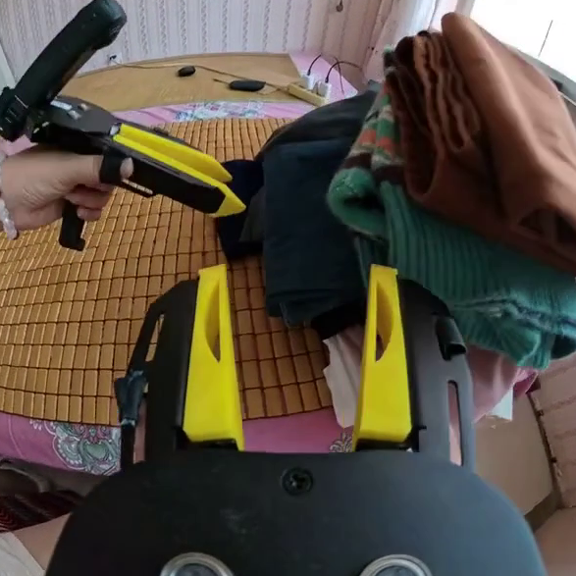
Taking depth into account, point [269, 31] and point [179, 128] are 1279 millimeters apart.
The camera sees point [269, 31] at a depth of 1300 millimeters.
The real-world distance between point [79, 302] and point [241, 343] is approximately 308 millimeters.
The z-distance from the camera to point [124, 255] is 478 millimeters.
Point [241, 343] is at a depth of 412 millimeters.
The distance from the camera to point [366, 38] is 1359 millimeters.
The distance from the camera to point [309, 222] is 320 millimeters.
